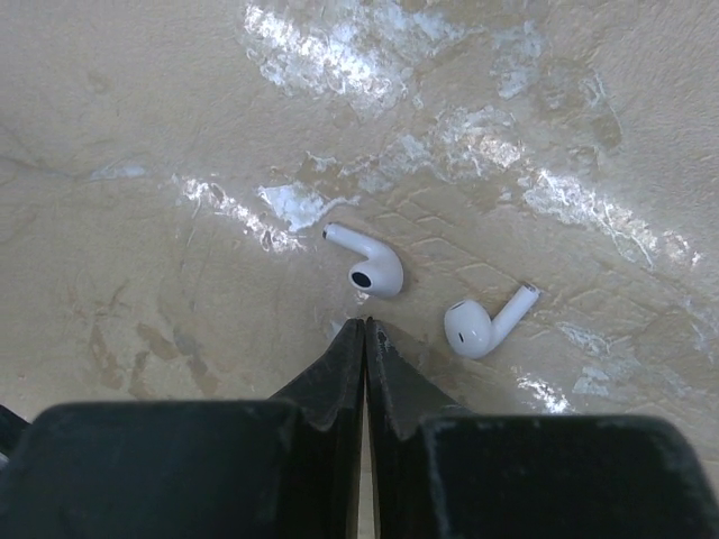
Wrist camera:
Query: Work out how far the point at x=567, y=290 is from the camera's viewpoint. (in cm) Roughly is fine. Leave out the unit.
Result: 14
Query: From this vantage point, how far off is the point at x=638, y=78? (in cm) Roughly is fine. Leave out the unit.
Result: 13
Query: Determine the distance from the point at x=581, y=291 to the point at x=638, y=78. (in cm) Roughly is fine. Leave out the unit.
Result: 6
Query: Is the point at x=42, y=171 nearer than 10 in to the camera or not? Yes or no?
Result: yes
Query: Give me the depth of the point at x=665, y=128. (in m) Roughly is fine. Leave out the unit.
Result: 0.13
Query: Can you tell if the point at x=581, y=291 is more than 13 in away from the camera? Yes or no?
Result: no
